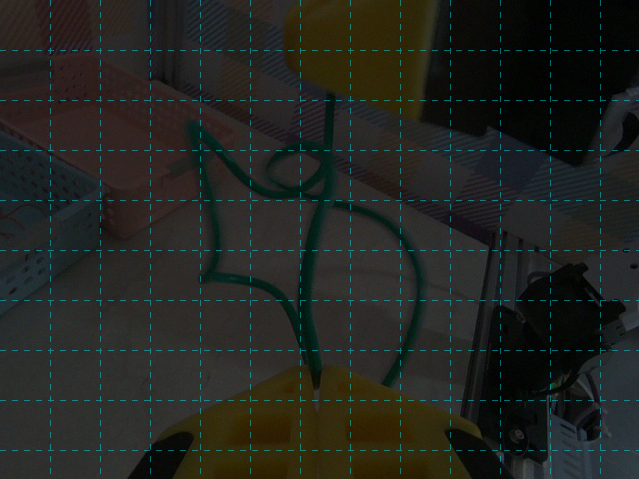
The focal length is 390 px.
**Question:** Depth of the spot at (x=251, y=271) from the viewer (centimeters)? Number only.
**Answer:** 47.1

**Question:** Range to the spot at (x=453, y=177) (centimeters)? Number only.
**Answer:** 69.6

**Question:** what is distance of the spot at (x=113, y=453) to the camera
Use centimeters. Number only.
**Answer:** 29.8

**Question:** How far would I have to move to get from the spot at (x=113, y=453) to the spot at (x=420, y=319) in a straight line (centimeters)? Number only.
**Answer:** 34.8

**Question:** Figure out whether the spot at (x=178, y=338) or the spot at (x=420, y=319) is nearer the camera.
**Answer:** spot at (x=178, y=338)

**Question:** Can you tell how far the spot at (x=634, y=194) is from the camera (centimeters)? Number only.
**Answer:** 59.2

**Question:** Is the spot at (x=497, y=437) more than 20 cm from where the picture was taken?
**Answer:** Yes

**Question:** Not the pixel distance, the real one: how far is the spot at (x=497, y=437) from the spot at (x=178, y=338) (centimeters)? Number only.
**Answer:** 33.3

